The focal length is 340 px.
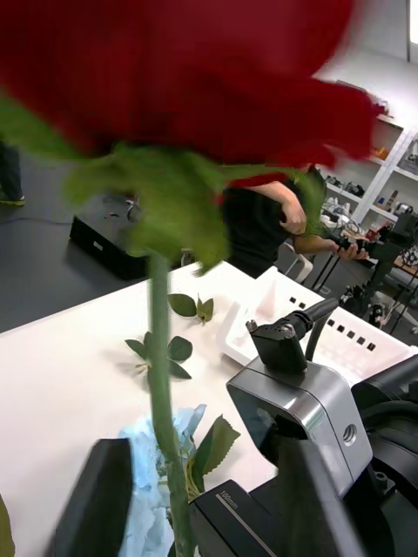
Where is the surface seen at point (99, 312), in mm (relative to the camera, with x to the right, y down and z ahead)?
(-193, 60, 615)

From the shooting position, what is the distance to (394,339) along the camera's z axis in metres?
0.737

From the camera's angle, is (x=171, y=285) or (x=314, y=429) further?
(x=171, y=285)

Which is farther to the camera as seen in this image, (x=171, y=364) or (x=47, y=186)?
(x=47, y=186)

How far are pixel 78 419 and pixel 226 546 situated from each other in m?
0.338

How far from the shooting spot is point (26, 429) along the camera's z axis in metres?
0.383

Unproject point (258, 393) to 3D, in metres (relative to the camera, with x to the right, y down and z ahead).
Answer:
(0.018, 0.040, 0.118)

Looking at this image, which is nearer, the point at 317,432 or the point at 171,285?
the point at 317,432

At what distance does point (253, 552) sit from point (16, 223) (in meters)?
2.662

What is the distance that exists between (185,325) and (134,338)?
126 mm

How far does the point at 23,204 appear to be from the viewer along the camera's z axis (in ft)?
8.698

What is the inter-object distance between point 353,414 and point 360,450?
0.61 inches

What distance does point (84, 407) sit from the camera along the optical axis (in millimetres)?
436

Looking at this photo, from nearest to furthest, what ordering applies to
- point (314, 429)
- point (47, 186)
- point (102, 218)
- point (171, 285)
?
1. point (314, 429)
2. point (171, 285)
3. point (102, 218)
4. point (47, 186)

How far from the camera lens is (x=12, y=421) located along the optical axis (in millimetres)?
385

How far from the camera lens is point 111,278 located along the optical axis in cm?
223.2

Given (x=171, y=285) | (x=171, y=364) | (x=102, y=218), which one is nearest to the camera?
(x=171, y=364)

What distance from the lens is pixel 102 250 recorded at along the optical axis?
2.292 m

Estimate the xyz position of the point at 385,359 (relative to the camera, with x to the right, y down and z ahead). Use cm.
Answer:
(39.2, 17.7, 74.7)

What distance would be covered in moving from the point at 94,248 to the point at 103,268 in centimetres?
15.6

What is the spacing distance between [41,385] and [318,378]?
1.398 ft

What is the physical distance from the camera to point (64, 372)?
470mm

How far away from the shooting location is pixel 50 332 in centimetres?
52.5
